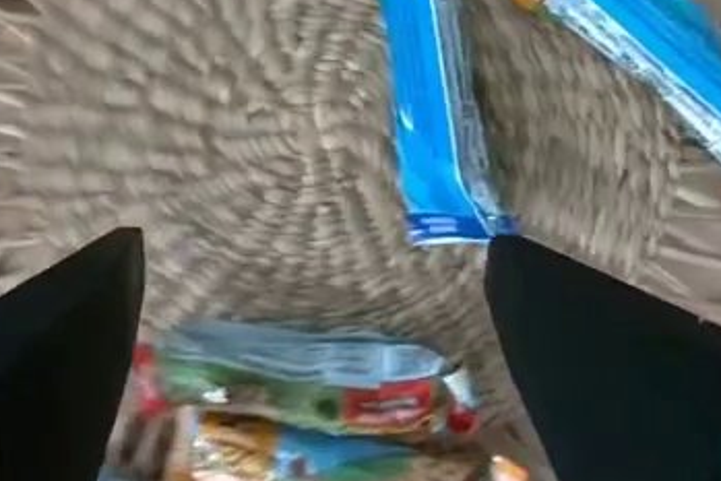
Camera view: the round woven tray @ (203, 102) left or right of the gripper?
Looks like left.
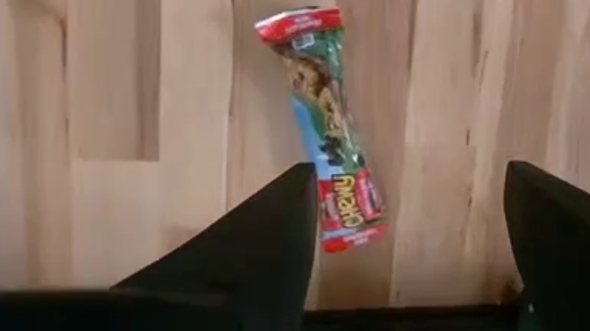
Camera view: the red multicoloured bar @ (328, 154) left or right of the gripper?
Looks like left.
